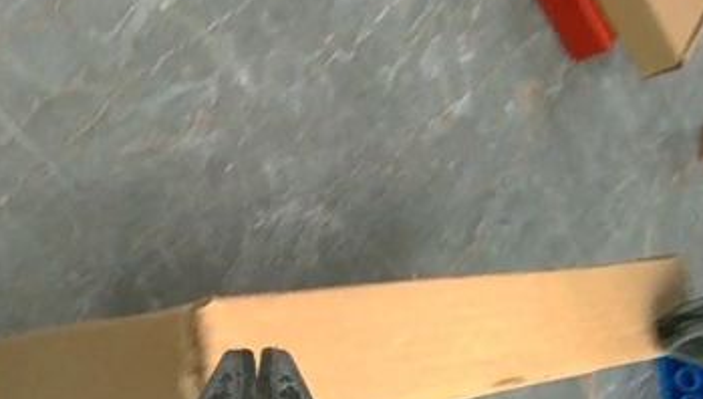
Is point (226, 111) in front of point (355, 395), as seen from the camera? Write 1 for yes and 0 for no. 0
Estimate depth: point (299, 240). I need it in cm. In this image, the depth of point (299, 240) is roughly 36.8 centimeters.
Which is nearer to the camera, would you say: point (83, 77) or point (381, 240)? Comparing point (83, 77) and point (381, 240), the smaller distance from the camera belongs to point (83, 77).
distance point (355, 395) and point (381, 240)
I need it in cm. The distance separating point (355, 395) and point (381, 240) is roughly 20.9 centimeters.
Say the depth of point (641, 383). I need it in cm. The depth at point (641, 383) is 51.9 centimeters.
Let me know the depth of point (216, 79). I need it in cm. The distance between the camera and point (216, 79) comes out to 35.4 centimeters.
